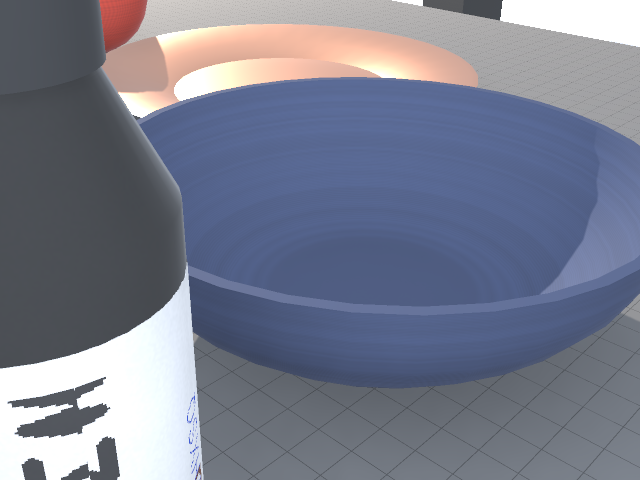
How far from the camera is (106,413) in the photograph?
4.16 inches

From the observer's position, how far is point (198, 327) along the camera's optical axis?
0.169 meters

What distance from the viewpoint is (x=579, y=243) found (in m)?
0.231

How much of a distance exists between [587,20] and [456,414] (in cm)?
270.9

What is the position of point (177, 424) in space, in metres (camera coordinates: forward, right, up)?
(0.120, -0.022, -0.029)

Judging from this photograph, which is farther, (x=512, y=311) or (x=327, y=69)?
(x=327, y=69)

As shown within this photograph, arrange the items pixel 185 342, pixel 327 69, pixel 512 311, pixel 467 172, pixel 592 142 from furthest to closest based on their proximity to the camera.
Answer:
1. pixel 327 69
2. pixel 467 172
3. pixel 592 142
4. pixel 512 311
5. pixel 185 342

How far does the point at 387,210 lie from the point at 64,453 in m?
0.183

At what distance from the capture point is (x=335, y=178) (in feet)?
0.916

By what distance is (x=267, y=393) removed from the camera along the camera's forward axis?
7.67 inches

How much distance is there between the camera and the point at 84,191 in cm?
9.6

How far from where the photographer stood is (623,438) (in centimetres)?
18.3

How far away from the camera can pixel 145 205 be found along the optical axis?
10.3cm

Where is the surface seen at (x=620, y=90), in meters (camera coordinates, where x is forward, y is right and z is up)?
(0.432, 0.170, 0.085)

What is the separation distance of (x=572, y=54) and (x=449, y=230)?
29.1 centimetres

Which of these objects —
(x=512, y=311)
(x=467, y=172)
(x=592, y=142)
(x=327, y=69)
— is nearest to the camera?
(x=512, y=311)

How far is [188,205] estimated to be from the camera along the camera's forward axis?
247 millimetres

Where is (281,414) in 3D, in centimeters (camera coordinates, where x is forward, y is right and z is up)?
(18.8, -0.9, -4.3)

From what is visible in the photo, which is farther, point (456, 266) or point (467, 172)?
point (467, 172)

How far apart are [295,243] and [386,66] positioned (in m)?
0.216

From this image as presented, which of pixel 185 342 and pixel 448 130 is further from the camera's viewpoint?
pixel 448 130

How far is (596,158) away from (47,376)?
0.629 feet

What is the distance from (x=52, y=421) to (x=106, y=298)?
0.019 meters
